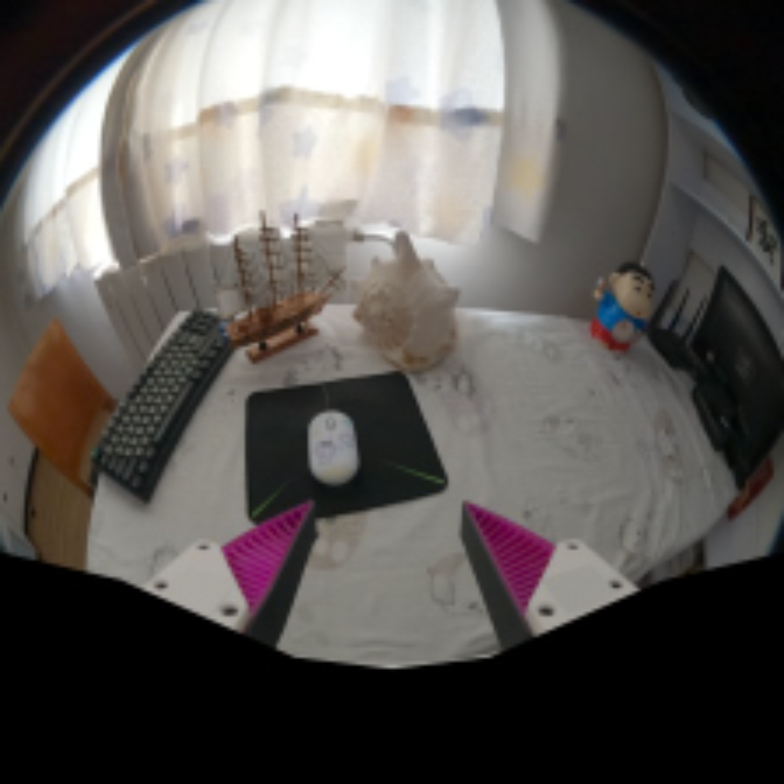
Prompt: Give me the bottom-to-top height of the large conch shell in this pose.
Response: Around 5.8 inches

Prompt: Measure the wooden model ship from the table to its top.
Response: Around 7.2 inches

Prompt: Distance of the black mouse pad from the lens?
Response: Around 15.6 inches

